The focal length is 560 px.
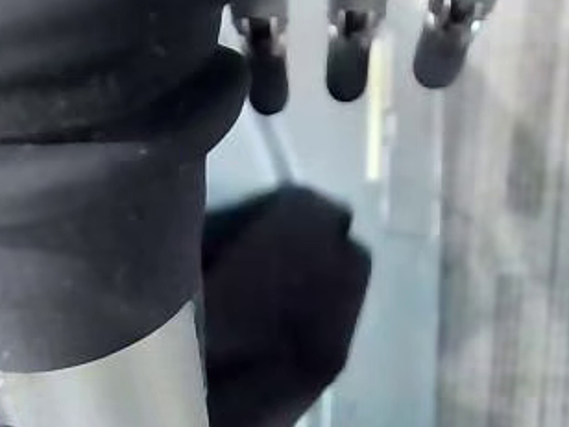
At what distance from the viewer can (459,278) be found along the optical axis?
1.877 feet

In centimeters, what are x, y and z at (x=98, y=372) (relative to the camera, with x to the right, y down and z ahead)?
(-3.3, 2.8, 10.7)

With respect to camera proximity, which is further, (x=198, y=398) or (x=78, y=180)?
(x=198, y=398)

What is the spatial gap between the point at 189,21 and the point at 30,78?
0.78 inches

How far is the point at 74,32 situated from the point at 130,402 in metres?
0.077

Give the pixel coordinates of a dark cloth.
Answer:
(292, 298)

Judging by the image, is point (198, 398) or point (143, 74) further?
point (198, 398)

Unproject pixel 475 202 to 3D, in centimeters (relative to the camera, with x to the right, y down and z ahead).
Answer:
(19.7, -1.1, 55.9)

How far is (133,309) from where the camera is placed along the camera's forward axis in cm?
9.9

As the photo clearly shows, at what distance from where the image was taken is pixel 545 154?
1.715ft

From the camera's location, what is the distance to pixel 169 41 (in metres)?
0.071

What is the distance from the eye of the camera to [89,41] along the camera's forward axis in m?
0.064

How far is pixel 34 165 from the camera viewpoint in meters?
0.073

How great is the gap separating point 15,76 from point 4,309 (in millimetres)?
42

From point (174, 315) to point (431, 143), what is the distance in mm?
488

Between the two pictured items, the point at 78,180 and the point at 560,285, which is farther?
the point at 560,285

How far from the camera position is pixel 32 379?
106 mm

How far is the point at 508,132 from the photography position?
538mm
